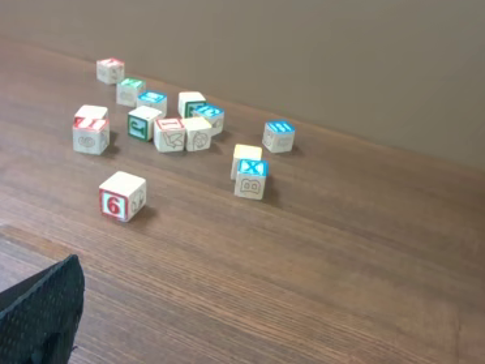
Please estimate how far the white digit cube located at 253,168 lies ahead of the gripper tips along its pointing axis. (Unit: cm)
31.2
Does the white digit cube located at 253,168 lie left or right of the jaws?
left
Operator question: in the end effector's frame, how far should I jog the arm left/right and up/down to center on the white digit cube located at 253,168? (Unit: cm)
3.8 to the left; 15.1 down
